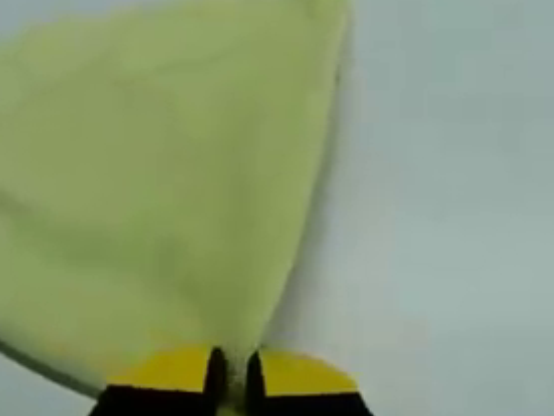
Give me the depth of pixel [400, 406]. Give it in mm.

113

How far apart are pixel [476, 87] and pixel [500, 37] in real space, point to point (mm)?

41

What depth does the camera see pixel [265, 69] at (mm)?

178

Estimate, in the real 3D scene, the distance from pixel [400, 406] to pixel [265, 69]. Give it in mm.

143

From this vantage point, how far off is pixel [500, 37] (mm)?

176

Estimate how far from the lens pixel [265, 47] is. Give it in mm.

186

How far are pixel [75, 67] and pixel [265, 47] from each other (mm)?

119

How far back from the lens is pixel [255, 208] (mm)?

143

